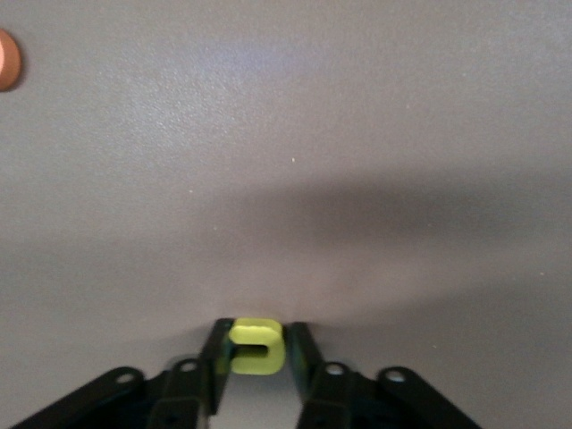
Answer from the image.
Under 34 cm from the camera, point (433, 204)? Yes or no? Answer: Yes.
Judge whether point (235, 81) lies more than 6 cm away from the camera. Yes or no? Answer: Yes.
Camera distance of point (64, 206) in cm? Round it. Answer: About 15 cm.
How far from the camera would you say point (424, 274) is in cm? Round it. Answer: About 15 cm.
